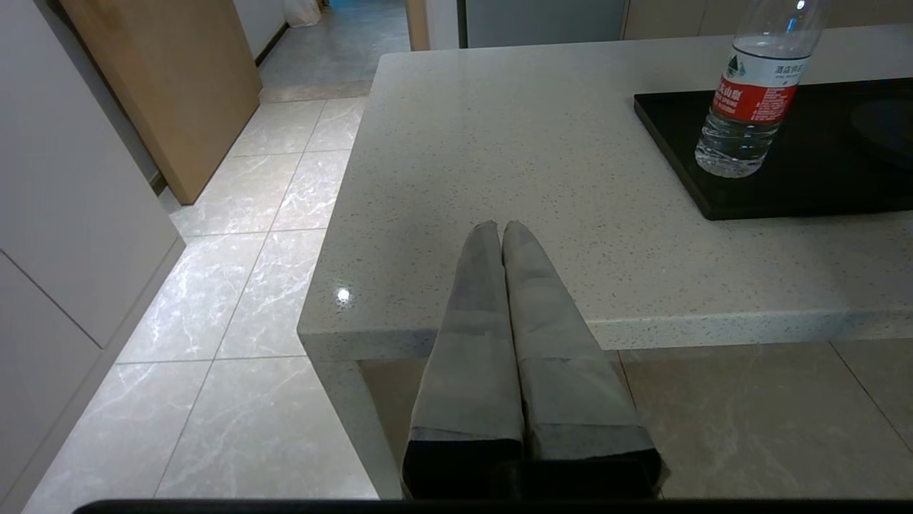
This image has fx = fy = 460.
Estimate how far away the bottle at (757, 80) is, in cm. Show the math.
Real size ≈ 6.4 cm
Endpoints: (726, 67), (792, 96)
Size in the image = sqrt((792 - 726)^2 + (96 - 67)^2) = 72 px
Distance = focal length * real size / size in the image = 460 * 6.4 / 72 = 40.9 cm
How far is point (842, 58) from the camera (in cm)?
70.3
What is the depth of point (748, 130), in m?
0.445
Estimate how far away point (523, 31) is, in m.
1.755
